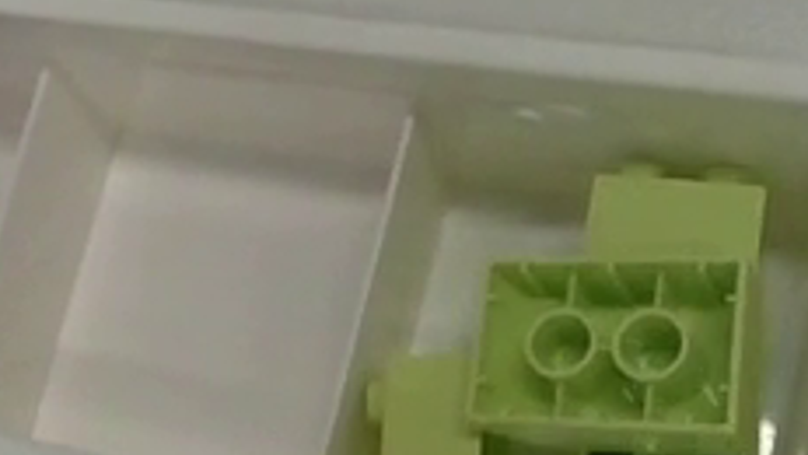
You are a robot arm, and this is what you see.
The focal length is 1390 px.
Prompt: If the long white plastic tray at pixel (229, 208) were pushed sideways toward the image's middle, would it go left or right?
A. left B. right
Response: B. right

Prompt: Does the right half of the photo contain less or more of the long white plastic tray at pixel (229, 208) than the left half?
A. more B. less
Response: B. less

